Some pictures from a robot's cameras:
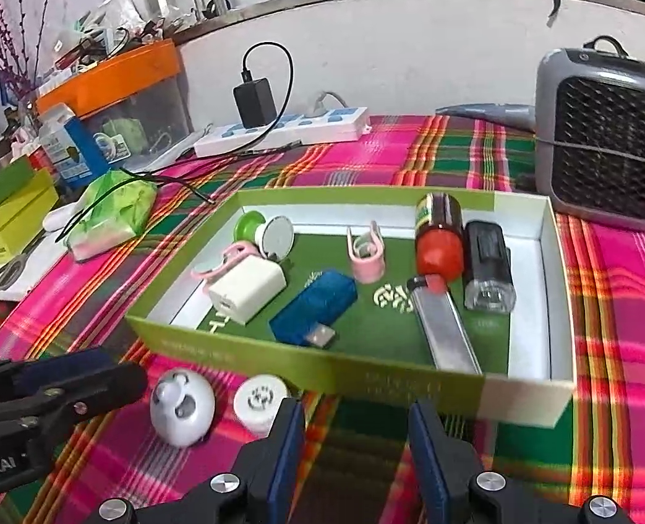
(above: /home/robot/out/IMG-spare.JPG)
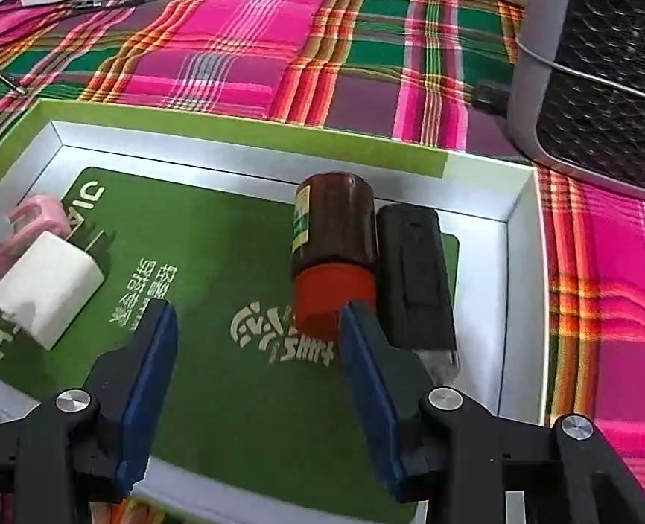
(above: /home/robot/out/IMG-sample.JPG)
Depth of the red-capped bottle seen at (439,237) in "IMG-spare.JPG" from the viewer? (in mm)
212 millimeters.
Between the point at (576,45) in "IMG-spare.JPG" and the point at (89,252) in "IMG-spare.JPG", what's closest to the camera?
The point at (89,252) in "IMG-spare.JPG".
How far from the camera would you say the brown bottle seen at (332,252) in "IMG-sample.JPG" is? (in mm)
150 millimeters.
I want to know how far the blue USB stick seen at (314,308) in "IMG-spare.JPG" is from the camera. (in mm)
205 millimeters.
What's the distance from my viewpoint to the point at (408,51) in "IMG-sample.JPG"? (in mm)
272 millimeters.
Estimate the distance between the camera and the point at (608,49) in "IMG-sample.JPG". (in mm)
146 millimeters.
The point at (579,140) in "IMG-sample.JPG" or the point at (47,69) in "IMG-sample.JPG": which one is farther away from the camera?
The point at (47,69) in "IMG-sample.JPG".
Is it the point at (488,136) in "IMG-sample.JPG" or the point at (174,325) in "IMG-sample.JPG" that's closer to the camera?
The point at (174,325) in "IMG-sample.JPG".
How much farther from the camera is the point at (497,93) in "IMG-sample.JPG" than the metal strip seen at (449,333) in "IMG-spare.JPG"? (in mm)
58 millimeters.
